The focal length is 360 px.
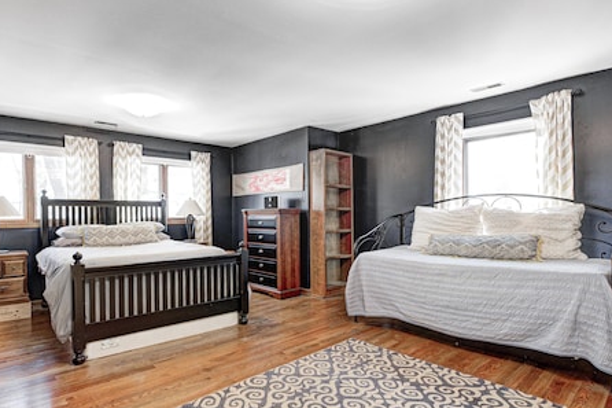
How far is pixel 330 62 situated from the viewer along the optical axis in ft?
9.92

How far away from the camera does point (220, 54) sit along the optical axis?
2.75 meters

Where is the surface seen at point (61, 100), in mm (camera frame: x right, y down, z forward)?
(-2604, -1089, 3550)

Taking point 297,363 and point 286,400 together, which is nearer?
point 286,400

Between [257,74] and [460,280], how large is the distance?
2462 millimetres

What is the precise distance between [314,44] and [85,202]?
3.58 m

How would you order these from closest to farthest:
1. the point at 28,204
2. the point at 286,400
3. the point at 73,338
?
the point at 286,400 < the point at 73,338 < the point at 28,204

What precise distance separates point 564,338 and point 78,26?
3.86m

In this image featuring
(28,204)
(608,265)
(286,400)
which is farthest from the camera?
(28,204)

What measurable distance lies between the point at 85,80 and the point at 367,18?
2.46 metres

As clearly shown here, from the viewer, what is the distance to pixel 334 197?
5.18 metres

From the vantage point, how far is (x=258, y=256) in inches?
203

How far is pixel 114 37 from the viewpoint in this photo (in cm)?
238

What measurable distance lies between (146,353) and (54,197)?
2788 mm

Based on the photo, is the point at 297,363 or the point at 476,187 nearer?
the point at 297,363

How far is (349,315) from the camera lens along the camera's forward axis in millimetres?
3785

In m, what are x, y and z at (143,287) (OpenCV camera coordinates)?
(-1.44, 0.74, 2.97)

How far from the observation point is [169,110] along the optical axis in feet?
13.1

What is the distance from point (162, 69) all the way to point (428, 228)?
10.1 ft

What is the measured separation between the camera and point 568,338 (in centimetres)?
265

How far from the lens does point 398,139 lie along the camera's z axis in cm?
491

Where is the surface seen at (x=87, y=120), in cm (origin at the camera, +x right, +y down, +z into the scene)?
(-279, -106, 428)
